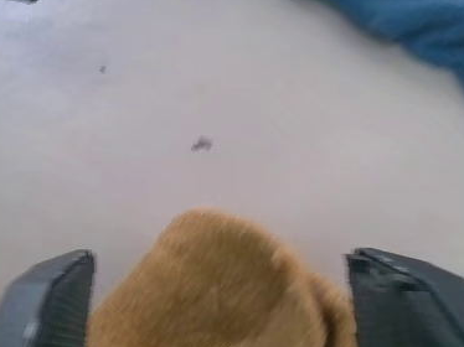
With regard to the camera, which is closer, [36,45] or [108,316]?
[108,316]

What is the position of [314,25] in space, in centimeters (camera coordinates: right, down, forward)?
(5.0, -9.1, 31.6)

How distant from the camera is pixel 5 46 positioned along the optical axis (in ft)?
0.881

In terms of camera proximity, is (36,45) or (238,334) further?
(36,45)

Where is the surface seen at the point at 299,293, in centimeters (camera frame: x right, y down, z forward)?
(1.9, 3.3, 13.6)

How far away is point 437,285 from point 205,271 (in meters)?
0.082

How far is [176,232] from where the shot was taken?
0.517ft

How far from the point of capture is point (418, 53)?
29.4cm

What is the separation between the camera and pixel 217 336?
137 millimetres

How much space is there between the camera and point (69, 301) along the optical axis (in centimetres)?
7.9

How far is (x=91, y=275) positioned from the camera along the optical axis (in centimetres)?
9.9

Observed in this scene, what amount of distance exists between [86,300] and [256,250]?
2.62 inches

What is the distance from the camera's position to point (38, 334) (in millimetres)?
64

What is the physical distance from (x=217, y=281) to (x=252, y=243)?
0.016m

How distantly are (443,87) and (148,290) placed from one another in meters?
0.212

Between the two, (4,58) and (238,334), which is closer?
(238,334)

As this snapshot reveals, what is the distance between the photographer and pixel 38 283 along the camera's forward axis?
0.075m

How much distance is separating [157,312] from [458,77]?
0.227m

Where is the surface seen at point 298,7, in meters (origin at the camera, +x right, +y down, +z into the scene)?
(0.042, -0.106, 0.328)

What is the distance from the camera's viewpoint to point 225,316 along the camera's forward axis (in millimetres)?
141
